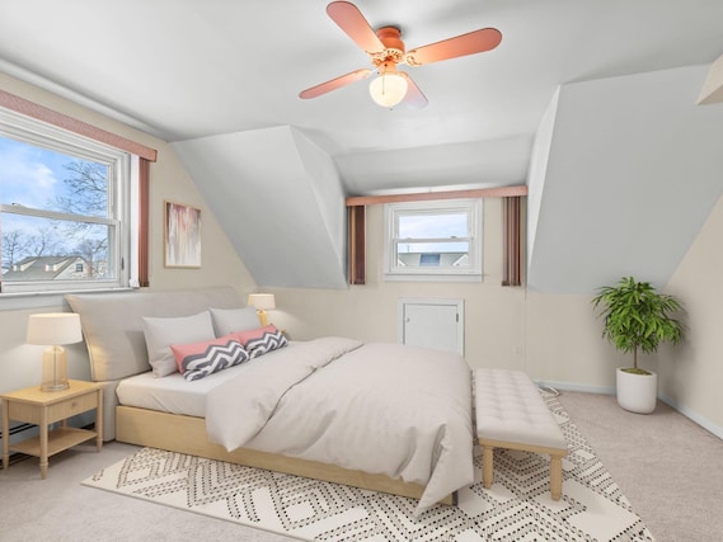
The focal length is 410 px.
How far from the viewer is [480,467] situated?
2610 mm

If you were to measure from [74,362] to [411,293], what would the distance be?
340 centimetres

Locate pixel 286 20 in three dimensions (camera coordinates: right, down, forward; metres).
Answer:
(-0.39, -1.29, 2.13)

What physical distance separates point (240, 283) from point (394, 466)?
11.6 feet

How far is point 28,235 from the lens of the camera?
2.84 m

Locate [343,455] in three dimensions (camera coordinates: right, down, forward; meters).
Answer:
(-0.10, 1.00, 2.24)

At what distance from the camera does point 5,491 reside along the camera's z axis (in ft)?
7.29

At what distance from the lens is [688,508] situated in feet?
7.35

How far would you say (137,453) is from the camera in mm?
2717

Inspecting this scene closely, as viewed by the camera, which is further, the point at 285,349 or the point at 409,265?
the point at 409,265

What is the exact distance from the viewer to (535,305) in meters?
4.56

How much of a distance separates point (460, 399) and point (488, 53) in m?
2.04

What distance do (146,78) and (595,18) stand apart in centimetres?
268

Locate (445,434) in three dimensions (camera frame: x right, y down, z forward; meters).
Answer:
(0.42, 0.82, 2.09)

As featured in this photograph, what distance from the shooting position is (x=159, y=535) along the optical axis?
1.91m

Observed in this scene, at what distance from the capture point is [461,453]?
2078 millimetres

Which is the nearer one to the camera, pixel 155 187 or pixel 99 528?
pixel 99 528

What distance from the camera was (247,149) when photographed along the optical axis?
3.92 meters

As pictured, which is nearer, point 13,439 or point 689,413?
point 13,439

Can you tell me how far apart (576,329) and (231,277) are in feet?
12.7

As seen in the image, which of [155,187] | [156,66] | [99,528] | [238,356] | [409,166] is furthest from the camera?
[409,166]

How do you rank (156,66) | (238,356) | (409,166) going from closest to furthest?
(156,66), (238,356), (409,166)

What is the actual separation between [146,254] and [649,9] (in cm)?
384
